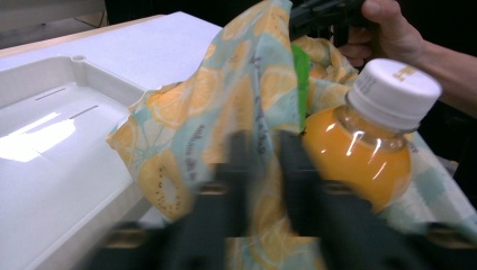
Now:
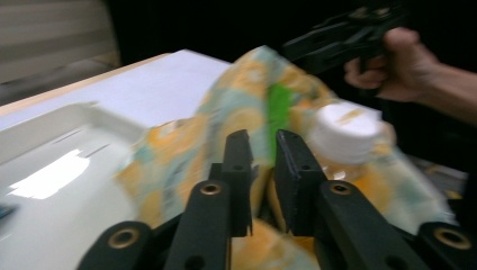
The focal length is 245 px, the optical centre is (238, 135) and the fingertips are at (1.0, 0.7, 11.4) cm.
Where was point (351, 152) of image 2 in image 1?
[405, 114]
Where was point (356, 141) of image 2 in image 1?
[415, 100]
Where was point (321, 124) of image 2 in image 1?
[365, 82]
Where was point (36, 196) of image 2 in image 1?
[16, 158]
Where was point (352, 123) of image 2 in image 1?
[408, 81]
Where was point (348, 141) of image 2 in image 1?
[405, 100]
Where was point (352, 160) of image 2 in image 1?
[403, 125]
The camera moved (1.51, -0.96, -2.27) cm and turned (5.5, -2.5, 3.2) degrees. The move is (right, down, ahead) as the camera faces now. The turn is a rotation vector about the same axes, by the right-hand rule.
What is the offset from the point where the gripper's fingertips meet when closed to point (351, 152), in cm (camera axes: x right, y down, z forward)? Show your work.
Match in image 1: (405, 114)
Lens distortion: small
Without the rotation = (405, 114) rotated by (-5.5, 2.5, -3.2) degrees = (419, 127)
Parallax in x = 419 - 351 = 68 px
Pixels from centre = 419 - 238 = 181 px
Depth = (focal length * move right - pixels from centre * move ahead) / parallax = (245 * 1.51 - 181 * (-2.27)) / 68 = (369.95 - (-410.87)) / 68 = 780.82 / 68 = 11.5 cm
Right of the camera = (x - centre x) * depth / focal length = (351 - 238) * 11.5 / 245 = 5.3 cm
Down from the camera = (y - centre y) * depth / focal length = (152 - 135) * 11.5 / 245 = 0.8 cm
From the fingertips = (right, down, depth) - fingertips = (5.3, 0.8, 11.5) - (1.0, 0.7, 11.4) = (4.3, 0.1, 0.1) cm
Would closing now pinch that exact spot? maybe
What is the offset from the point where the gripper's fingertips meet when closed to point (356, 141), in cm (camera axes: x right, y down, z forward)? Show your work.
Match in image 1: (415, 100)
Lens distortion: small
Without the rotation = (415, 100) rotated by (-5.5, 2.5, -3.2) degrees = (428, 113)
Parallax in x = 428 - 356 = 72 px
Pixels from centre = 428 - 238 = 190 px
Depth = (focal length * move right - pixels from centre * move ahead) / parallax = (245 * 1.51 - 190 * (-2.27)) / 72 = (369.95 - (-431.3)) / 72 = 801.25 / 72 = 11.1 cm
Right of the camera = (x - centre x) * depth / focal length = (356 - 238) * 11.1 / 245 = 5.3 cm
Down from the camera = (y - centre y) * depth / focal length = (141 - 135) * 11.1 / 245 = 0.3 cm
From the fingertips = (right, down, depth) - fingertips = (5.3, 0.3, 11.1) - (1.0, 0.7, 11.4) = (4.3, -0.4, -0.3) cm
Would closing now pinch that exact spot? maybe
